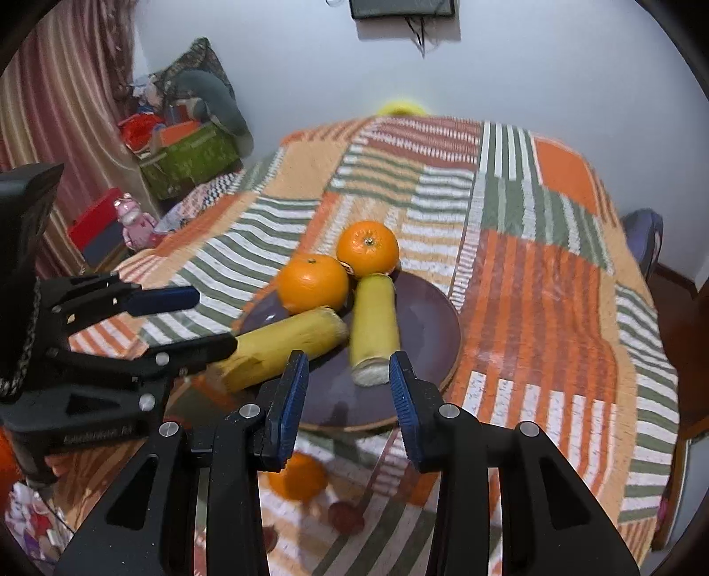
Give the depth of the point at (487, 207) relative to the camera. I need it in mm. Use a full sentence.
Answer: From the viewpoint of this photo, the point at (487, 207) is 299 mm away.
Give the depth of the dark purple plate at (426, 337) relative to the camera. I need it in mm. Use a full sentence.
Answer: From the viewpoint of this photo, the dark purple plate at (426, 337) is 217 mm away.
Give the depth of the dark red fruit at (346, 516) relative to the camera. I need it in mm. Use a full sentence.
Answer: From the viewpoint of this photo, the dark red fruit at (346, 516) is 133 mm away.
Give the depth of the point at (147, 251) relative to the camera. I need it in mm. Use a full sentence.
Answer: From the viewpoint of this photo, the point at (147, 251) is 344 mm away.
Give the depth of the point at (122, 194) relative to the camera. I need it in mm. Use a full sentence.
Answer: From the viewpoint of this photo, the point at (122, 194) is 700 mm away.
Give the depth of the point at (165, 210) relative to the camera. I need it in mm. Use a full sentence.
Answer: From the viewpoint of this photo, the point at (165, 210) is 1350 mm away.
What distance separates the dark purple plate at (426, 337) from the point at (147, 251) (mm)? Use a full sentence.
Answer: The real-world distance between the dark purple plate at (426, 337) and the point at (147, 251) is approximately 410 mm.
